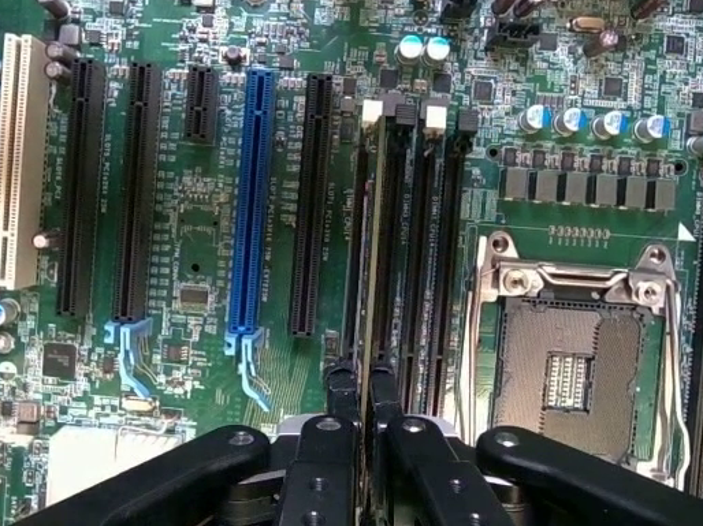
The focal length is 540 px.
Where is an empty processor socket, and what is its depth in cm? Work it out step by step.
Location: (569, 369)
Endpoints: (498, 371), (633, 384)
Span in the image = √((633 − 498)² + (384 − 371)²) = 136 px
Actual span ≈ 4.9 cm
Depth = focal length × actual span / span in the image = 540 × 4.9 / 136 = 19.5 cm
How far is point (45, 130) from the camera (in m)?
0.190
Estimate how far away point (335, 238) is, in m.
0.192
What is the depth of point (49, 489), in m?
0.185
